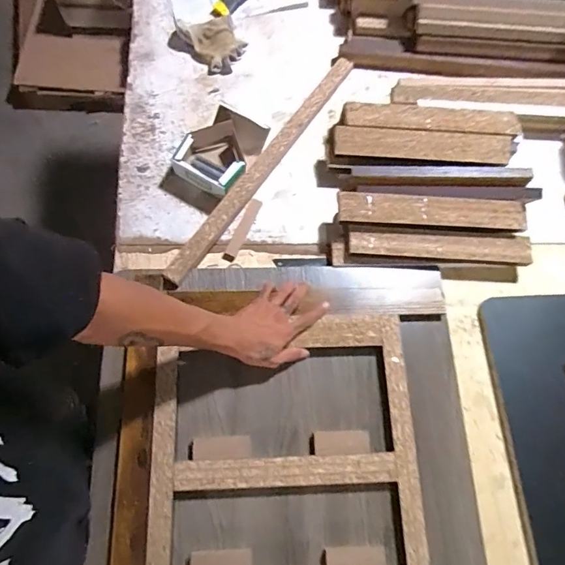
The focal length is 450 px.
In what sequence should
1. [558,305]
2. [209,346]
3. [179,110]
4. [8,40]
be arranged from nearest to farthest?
[209,346], [558,305], [179,110], [8,40]

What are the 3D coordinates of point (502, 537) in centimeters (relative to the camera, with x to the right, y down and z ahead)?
(31.3, 36.4, 63.4)

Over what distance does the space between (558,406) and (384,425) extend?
0.280 meters

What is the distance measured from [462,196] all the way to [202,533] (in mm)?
643

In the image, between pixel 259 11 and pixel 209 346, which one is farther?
pixel 259 11

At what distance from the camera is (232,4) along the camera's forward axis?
0.860 metres

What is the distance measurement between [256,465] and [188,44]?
2.441 ft

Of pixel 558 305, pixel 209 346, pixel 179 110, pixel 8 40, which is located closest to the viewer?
pixel 209 346

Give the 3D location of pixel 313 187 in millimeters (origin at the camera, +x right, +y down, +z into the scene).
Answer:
(55, -170, 796)

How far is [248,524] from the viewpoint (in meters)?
0.615

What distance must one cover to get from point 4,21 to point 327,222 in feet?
4.511

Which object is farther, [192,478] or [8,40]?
[8,40]

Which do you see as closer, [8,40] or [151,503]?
[151,503]

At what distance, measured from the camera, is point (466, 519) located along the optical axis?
0.644 m

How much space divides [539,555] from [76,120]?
1.776 meters

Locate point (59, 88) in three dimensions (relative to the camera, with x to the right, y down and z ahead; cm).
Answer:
(-77.1, -67.2, 154.0)

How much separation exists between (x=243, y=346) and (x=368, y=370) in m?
0.195

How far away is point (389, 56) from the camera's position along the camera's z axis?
859 millimetres

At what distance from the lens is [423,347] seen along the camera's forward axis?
27.35 inches

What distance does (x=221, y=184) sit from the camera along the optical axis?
72.8cm

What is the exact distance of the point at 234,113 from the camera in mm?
758

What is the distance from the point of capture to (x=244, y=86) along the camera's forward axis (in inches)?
32.57

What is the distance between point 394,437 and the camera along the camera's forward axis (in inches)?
25.15
